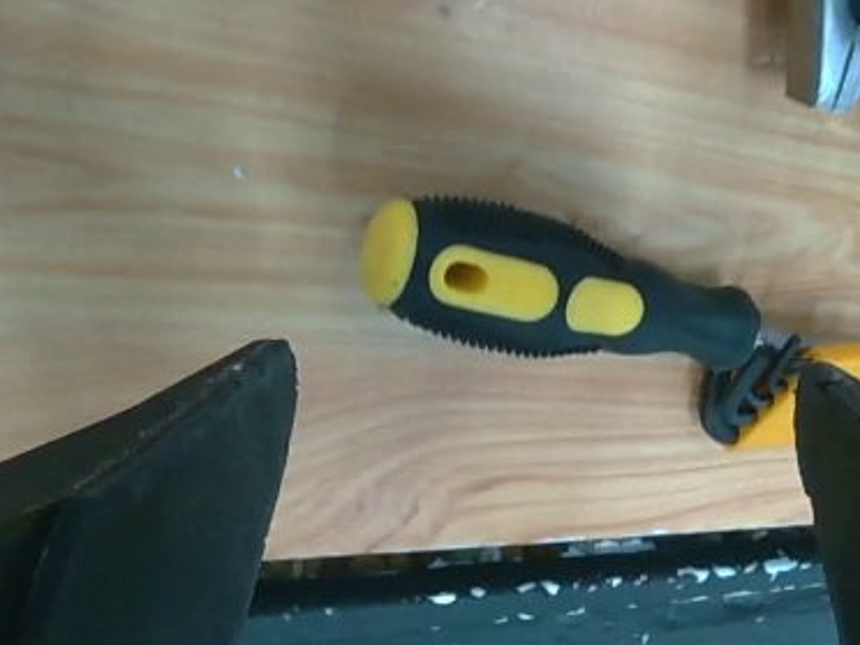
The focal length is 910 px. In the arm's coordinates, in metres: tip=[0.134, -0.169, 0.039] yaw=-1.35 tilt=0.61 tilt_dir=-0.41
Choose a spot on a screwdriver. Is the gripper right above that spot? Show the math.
Screwdriver: at (500, 278)
Going straight down, the gripper lands at: (519, 352)
Gap right in the picture ≈ -0.004 m
Gap up in the picture ≈ 0.014 m
Picture right, in the arm's axes = (cos(yaw), sin(yaw)) = (cos(-1.35), sin(-1.35)) = (0.219, -0.976)
Picture up, in the arm's axes = (-sin(yaw), cos(yaw)) = (0.976, 0.219)
Move = gap right × picture right + gap up × picture up = -0.004 × (0.219, -0.976) + 0.014 × (0.976, 0.219) = (0.013, 0.007) m
Goal = tip + move = (0.134, -0.169) + (0.013, 0.007) = (0.147, -0.162) m
Distance to move = √(0.013² + 0.007²) = 0.015 m
Lined up (within 0.02 m)? 0.015 < 0.02, so yes
